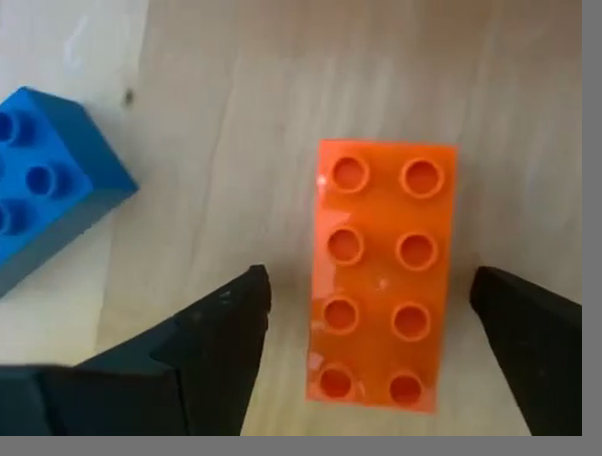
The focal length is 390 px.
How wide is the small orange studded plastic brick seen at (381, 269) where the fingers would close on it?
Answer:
around 2.8 cm
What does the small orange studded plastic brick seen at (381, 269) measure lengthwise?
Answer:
around 5.5 cm
